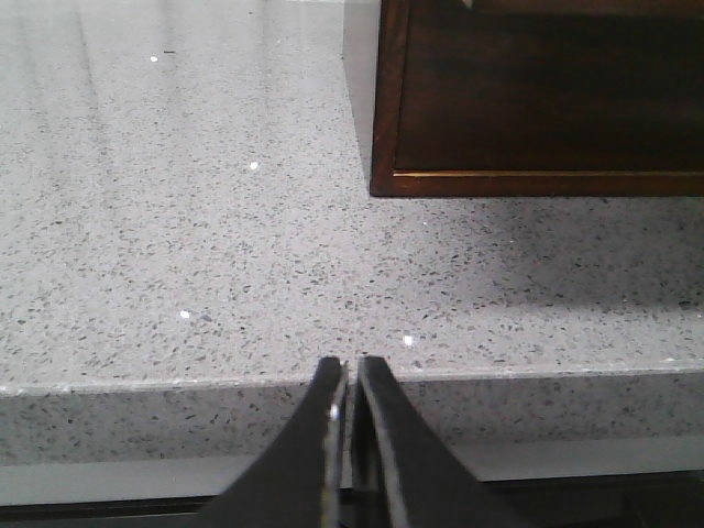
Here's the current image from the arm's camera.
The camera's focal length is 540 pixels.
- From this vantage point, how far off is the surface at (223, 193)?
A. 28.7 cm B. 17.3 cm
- A. 28.7 cm
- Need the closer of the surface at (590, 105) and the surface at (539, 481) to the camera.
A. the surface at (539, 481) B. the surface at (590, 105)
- A. the surface at (539, 481)
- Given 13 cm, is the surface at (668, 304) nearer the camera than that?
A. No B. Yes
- A. No
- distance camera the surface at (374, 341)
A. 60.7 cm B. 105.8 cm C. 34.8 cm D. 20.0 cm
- D. 20.0 cm
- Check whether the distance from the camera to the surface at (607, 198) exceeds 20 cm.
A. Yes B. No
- A. Yes
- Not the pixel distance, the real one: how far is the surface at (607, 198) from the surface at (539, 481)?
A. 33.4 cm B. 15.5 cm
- B. 15.5 cm
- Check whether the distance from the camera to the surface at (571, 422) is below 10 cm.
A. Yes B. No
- B. No
